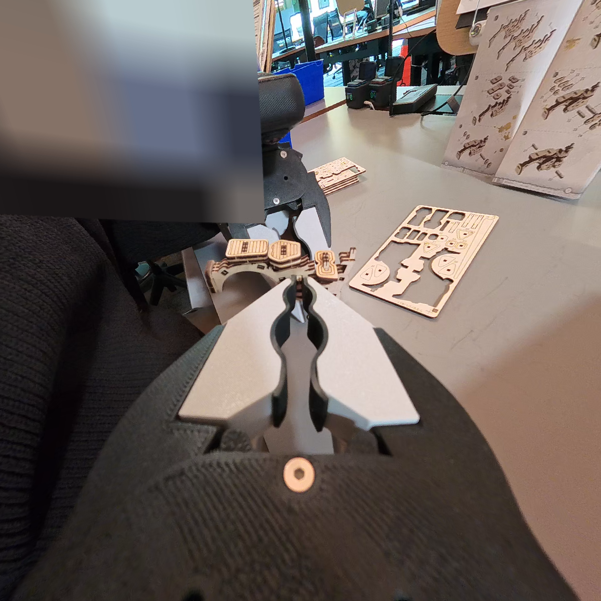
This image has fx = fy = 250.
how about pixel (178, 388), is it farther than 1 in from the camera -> yes
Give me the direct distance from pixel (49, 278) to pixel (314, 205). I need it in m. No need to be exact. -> It comes to 0.22 m.
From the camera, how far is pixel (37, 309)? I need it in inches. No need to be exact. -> Looks like 7 in.
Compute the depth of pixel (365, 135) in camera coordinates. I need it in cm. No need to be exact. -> It's about 57 cm away.
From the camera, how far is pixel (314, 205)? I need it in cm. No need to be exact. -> I'd estimate 24 cm.
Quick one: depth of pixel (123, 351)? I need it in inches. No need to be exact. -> Pixel (123, 351) sits about 9 in away.
